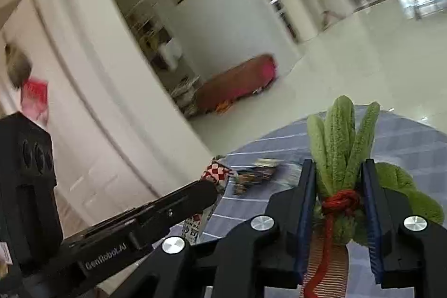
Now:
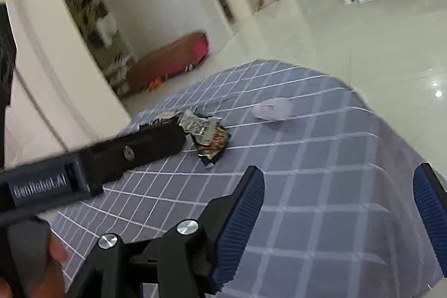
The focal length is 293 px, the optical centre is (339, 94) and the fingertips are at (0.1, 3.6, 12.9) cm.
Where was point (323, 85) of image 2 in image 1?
[424, 139]
